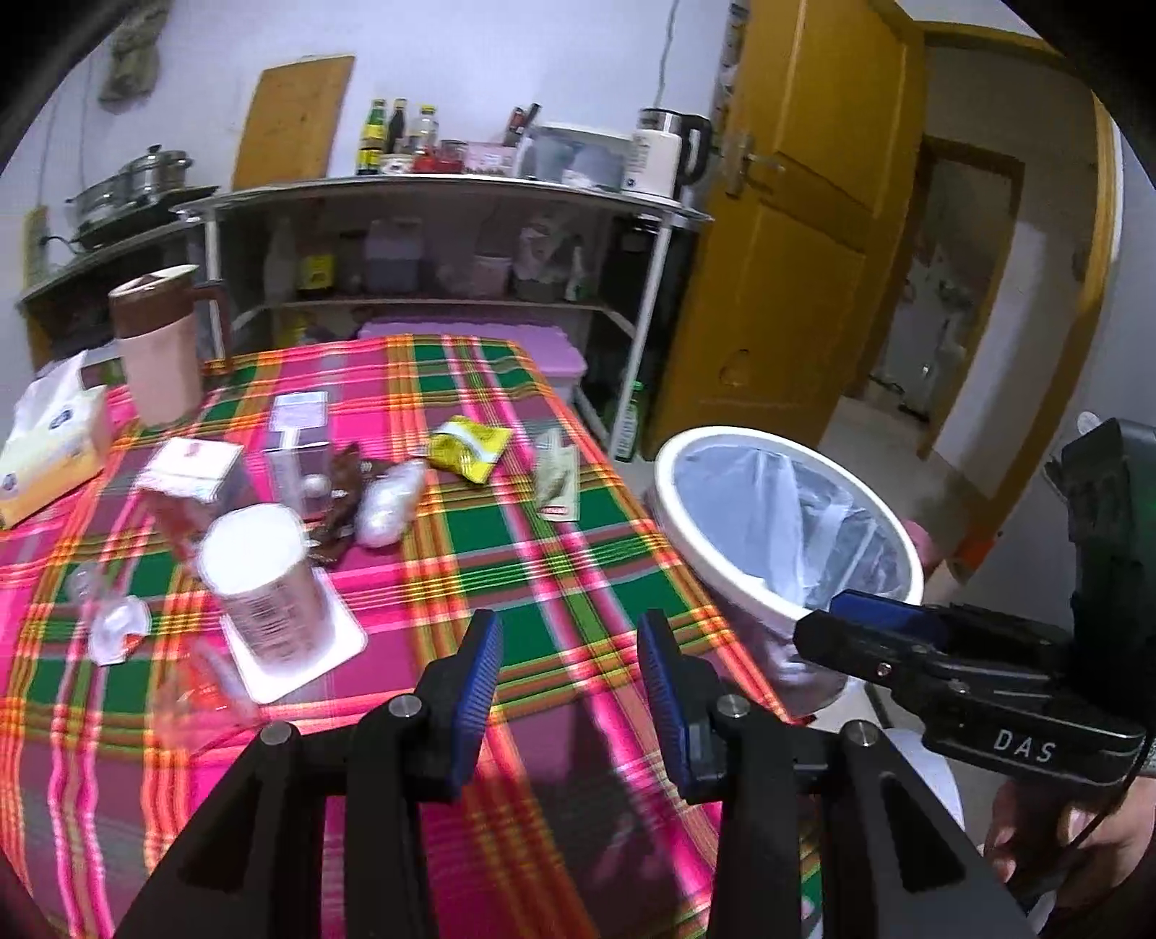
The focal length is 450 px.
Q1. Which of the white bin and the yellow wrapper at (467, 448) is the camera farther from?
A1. The white bin is further away.

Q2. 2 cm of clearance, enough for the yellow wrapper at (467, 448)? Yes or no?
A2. No.

